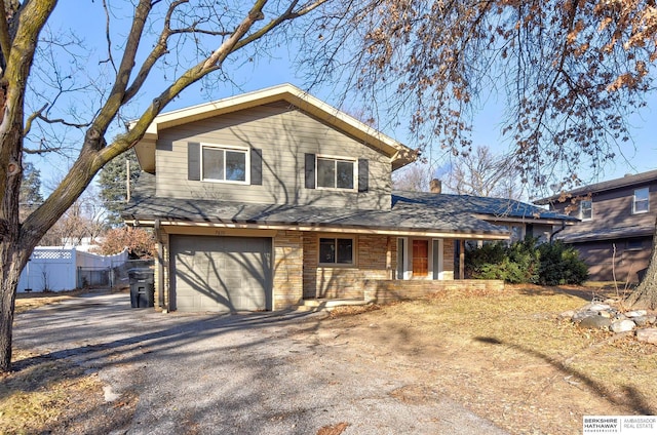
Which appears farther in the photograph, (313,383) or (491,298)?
(491,298)

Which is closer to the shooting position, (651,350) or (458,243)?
(651,350)

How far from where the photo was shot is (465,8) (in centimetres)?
634

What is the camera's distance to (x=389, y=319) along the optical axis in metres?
8.70

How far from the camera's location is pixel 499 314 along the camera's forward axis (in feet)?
26.6

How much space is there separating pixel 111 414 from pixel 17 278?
243 cm

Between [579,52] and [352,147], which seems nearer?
[579,52]

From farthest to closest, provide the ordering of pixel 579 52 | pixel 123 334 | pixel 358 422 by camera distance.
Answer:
pixel 123 334 > pixel 579 52 > pixel 358 422

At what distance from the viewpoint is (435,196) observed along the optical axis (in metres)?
17.9

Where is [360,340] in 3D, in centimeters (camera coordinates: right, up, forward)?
(60, -229, 713)

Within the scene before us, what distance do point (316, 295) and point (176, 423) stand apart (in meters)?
8.07

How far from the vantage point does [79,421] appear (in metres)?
3.64

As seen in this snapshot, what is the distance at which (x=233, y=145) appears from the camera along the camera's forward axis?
11125mm

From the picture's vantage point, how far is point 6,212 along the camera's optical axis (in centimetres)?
472

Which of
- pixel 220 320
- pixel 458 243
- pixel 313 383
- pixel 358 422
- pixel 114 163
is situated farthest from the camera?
pixel 114 163

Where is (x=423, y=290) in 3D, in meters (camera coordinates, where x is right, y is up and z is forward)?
(2.79, -2.15, 11.19)

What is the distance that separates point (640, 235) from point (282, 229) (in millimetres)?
17332

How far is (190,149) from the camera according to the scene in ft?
35.2

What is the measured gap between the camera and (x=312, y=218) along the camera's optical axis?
10656 millimetres

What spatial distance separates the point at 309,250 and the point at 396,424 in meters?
8.23

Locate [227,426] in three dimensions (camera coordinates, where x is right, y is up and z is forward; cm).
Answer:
(-93, -193, 352)

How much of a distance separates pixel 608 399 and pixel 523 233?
1466cm

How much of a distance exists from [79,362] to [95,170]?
2.78m
